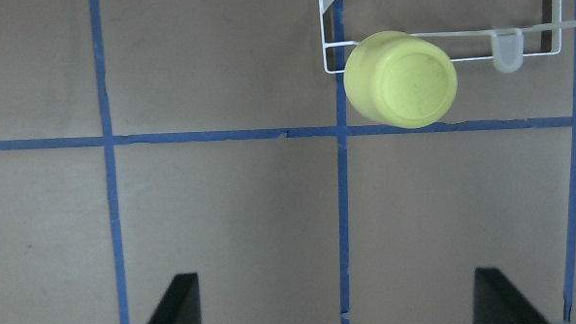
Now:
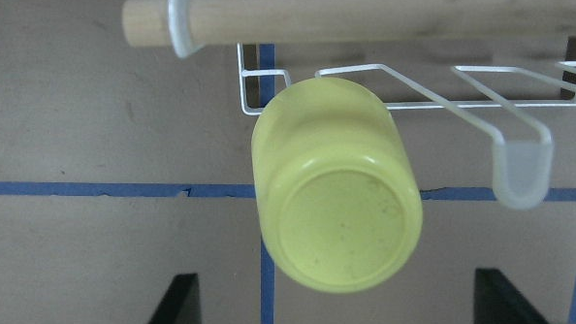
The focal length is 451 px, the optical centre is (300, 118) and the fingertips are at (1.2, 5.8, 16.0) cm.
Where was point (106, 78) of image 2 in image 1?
[231, 56]
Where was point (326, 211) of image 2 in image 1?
[405, 78]
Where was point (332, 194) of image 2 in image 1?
[408, 68]
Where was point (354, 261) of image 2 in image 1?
[422, 105]
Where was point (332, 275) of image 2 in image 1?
[410, 114]
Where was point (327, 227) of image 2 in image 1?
[406, 87]
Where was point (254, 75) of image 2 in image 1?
[332, 46]
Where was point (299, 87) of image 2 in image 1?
[374, 35]
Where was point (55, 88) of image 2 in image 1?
[197, 65]
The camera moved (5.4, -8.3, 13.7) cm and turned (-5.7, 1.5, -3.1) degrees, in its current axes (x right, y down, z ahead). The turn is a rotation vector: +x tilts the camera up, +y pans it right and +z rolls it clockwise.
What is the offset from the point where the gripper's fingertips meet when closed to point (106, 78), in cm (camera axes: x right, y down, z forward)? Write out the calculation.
In image 1: (231, 56)
Lens distortion: small
Corrected for the turn = (231, 56) rotated by (5.7, -1.5, 3.1) degrees = (222, 5)
Disparity in x = 222 - 106 = 116 px
Pixels from centre = 222 - 300 = -78 px
Depth = (focal length · move right - pixels from centre · move ahead) / disparity = (451 · 5.4 - (-78) · 13.7) / 116 = (2435.4 - (-1068.6)) / 116 = 3504 / 116 = 30.2 cm
Right of the camera = (x - centre x) · depth / focal length = (106 - 300) · 30.2 / 451 = -13.0 cm
Down from the camera = (y - centre y) · depth / focal length = (78 - 118) · 30.2 / 451 = -2.7 cm
Offset = (right, down, depth) - fingertips = (-13.0, -2.7, 30.2) - (1.2, 5.8, 16.0) = (-14.2, -8.5, 14.2) cm
Between the fingers? no
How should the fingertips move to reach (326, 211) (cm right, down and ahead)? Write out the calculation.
In image 1: (405, 78)
Lens distortion: small
Corrected for the turn = (405, 78) rotated by (5.7, -1.5, 3.1) degrees = (397, 38)
Disparity in y = 38 - 211 = -173 px
Pixels from centre = 38 - 118 = -80 px
Depth = (focal length · move down - pixels from centre · move ahead) / disparity = (451 · (-8.3) - (-80) · 13.7) / (-173) = (-3743.3 - (-1096)) / (-173) = -2647.3 / (-173) = 15.3 cm
Right of the camera = (x - centre x) · depth / focal length = (326 - 300) · 15.3 / 451 = 0.9 cm
Down from the camera = (y - centre y) · depth / focal length = (211 - 118) · 15.3 / 451 = 3.2 cm
Offset = (right, down, depth) - fingertips = (0.9, 3.2, 15.3) - (1.2, 5.8, 16.0) = (-0.3, -2.6, -0.7) cm
Between the fingers? no
